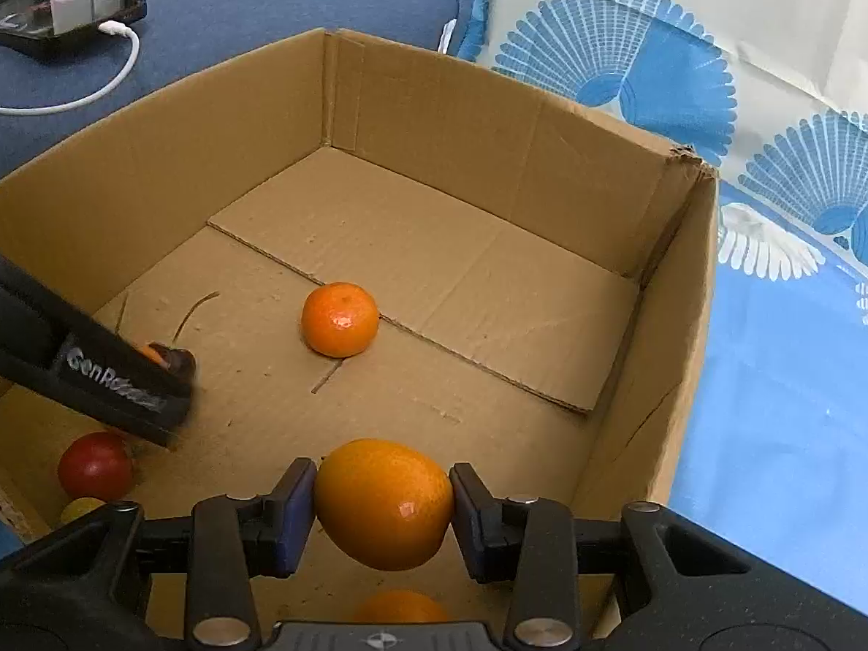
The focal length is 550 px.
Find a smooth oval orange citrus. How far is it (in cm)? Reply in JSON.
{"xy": [382, 496], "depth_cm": 11.8}
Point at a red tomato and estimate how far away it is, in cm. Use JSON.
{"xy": [94, 467], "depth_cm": 19.5}
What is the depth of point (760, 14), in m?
0.366
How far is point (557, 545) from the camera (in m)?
0.079
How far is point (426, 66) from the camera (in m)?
0.326
